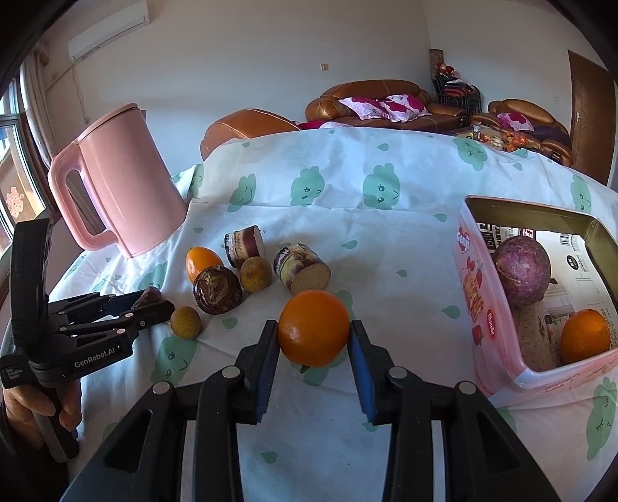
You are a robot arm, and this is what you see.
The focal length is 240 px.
Q: Are the camera and the orange at (314, 333) less than 50 mm apart?
A: No.
Q: Measure the straight-line distance from the open pink tin at (473, 294) to the orange at (314, 333). I need it in millimetres. No need to be exact. Answer in a sentence.
A: They're about 108 mm apart.
Q: Please estimate how far the surface at (167, 283) lies from the surface at (513, 285). I need it in millimetres. No need to be exact. Tell me briefly.
A: Around 295 mm.
Q: How far back from the lens is the open pink tin at (473, 294)? I need it in millimetres. No need to be exact. Answer in a sentence.
A: The camera is 128 mm from the open pink tin at (473, 294).
Q: What depth would a depth sensor at the camera report for the surface at (167, 283)? I need it in millimetres. No need to be exact. Answer in a sentence.
A: I'd say 213 mm.
